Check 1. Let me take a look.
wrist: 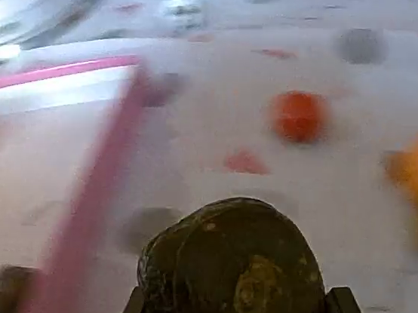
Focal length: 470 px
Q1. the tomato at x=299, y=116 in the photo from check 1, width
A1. About 29 millimetres, judging by the image.

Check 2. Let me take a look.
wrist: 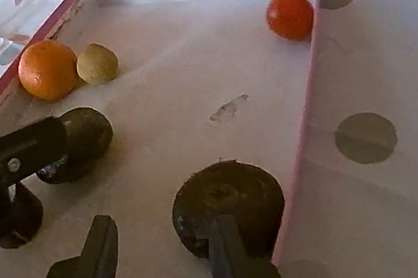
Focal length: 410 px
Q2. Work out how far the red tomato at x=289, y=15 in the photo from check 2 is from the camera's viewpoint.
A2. Somewhere near 210 millimetres.

